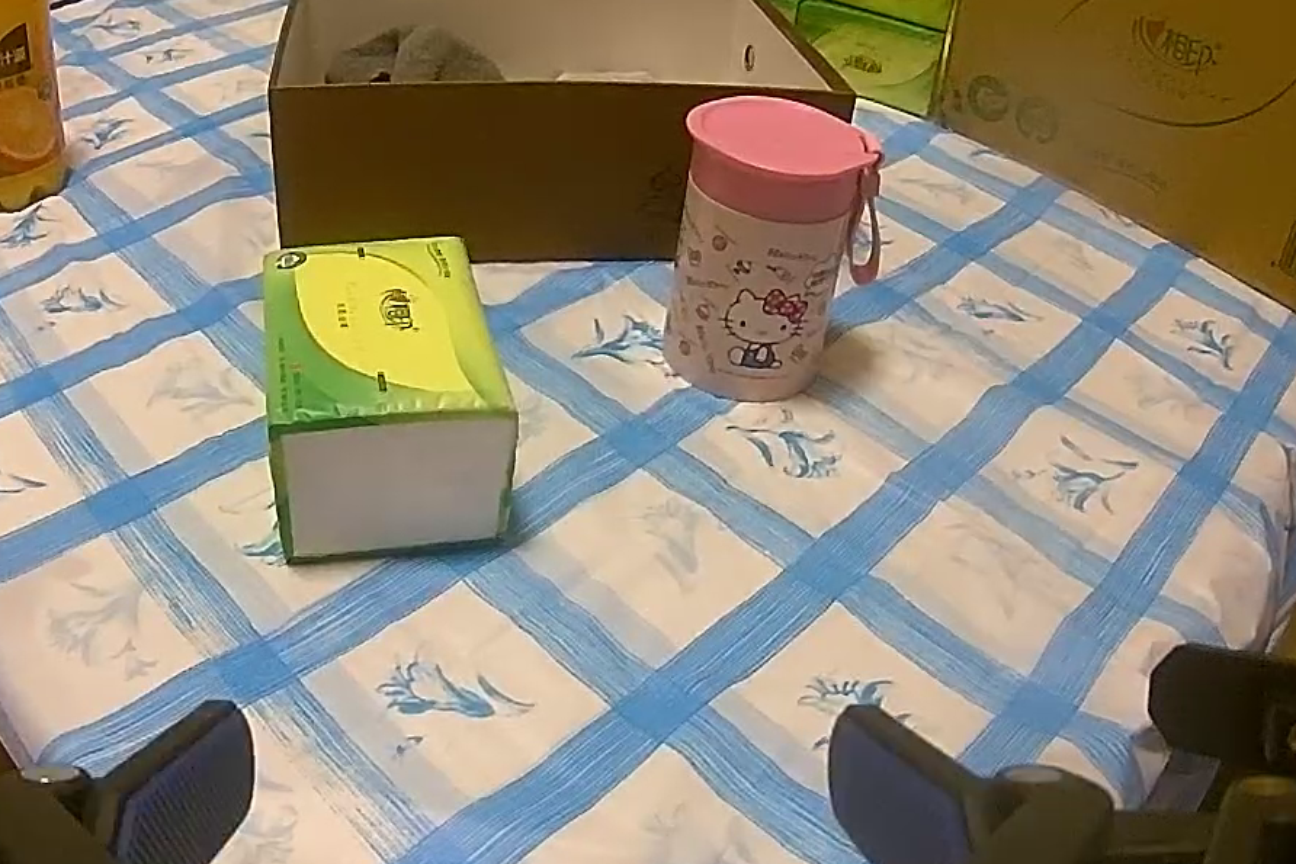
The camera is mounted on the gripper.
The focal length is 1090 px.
Query: Is the left half of the image free of the green tissue pack?
Result: No
Query: The green tissue pack should sit in the middle of the final image. Trimming is not allowed, only adding canvas: which side, right or left?
Result: Left
Query: Suppose a fan blew on the large cardboard carton at (x=1226, y=2) from the side that faces the centre of the picture. Which way would it get pushed, left or right?
Result: Right
Query: Within the frame, could more equal-width items be lined up side by side to the left of the large cardboard carton at (x=1226, y=2) than to its right?
Result: Yes
Query: If a scanner read this picture from top to bottom, which of the pink Hello Kitty cup or the green tissue pack would get scanned first?
Result: The pink Hello Kitty cup
